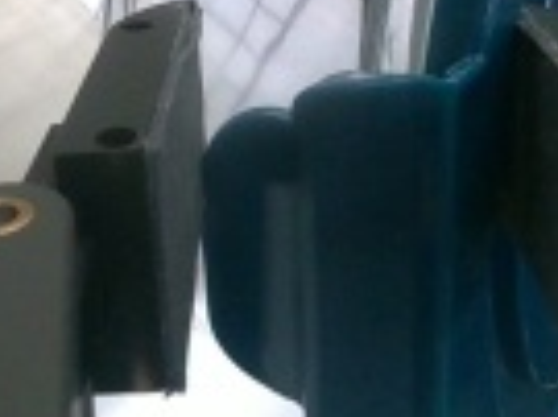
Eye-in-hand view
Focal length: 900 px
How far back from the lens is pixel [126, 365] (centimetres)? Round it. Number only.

9

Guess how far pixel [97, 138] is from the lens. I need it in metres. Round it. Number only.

0.09

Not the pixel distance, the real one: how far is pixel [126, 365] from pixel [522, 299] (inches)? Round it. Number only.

3

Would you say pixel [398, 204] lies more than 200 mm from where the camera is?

Nope

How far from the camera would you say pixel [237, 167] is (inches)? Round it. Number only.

4

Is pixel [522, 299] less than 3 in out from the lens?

Nope

